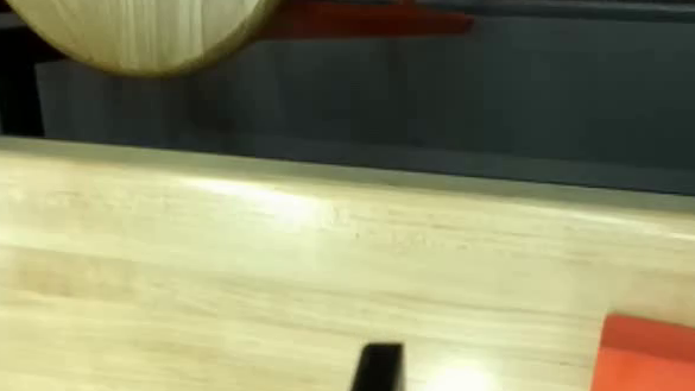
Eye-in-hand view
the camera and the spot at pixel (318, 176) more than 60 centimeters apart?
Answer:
No
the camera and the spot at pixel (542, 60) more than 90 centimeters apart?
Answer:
Yes
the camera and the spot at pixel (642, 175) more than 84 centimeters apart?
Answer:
Yes
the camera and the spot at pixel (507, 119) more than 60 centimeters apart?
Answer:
Yes
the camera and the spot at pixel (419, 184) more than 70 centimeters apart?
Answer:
No
